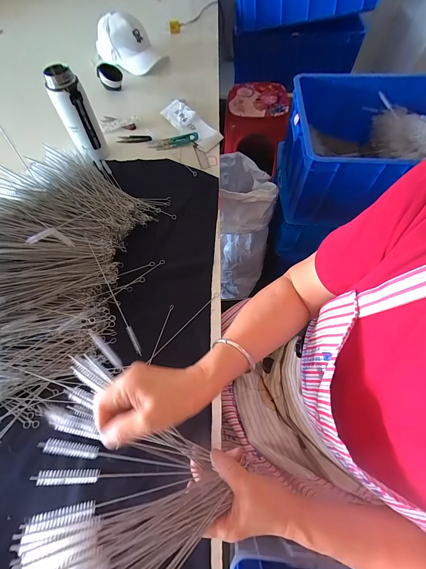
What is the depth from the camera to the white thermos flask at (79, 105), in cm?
62.6
